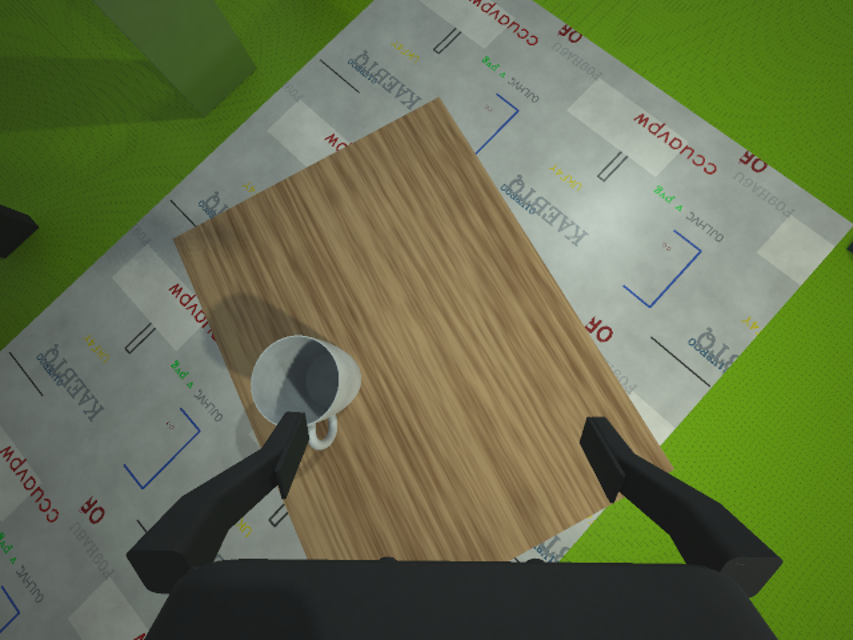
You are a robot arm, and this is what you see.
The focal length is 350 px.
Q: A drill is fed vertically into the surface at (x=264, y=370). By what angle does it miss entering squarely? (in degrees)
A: 89
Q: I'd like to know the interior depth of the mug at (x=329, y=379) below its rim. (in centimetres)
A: 10.8
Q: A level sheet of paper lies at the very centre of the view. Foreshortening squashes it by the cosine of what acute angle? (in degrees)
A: 10
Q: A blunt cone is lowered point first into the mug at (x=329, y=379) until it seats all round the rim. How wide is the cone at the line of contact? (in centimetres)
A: 8.6
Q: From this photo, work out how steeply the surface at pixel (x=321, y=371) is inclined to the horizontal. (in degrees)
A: 0
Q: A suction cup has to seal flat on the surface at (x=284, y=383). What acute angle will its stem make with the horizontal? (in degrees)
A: 4
